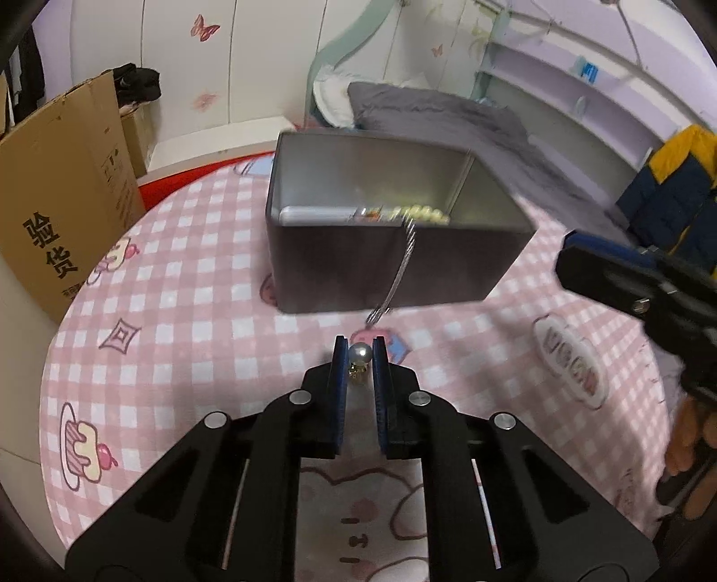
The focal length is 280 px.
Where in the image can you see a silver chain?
(401,269)

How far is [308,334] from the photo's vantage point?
0.144 metres

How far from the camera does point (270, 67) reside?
914mm

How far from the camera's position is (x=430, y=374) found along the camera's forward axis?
140mm

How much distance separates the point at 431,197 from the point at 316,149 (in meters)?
0.100

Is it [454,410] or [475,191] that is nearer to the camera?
[454,410]

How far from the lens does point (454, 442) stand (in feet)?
0.192

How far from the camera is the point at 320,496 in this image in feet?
0.303

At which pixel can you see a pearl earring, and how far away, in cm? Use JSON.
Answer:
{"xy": [360, 354], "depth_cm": 12.4}

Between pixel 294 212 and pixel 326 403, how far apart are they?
0.154 meters

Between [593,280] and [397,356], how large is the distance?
10.5cm

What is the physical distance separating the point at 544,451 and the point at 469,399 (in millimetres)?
88

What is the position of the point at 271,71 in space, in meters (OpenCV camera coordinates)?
(-0.393, -0.900, 0.934)

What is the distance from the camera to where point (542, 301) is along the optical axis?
0.191 m

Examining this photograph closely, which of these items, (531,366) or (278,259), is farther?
(531,366)

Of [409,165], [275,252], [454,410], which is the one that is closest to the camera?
[454,410]

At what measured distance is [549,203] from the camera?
753 mm

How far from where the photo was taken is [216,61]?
0.765 meters

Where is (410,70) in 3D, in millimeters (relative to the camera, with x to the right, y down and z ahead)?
(270, -1122, 1200)

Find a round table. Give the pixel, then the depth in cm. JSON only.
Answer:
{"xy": [188, 314], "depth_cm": 13.6}
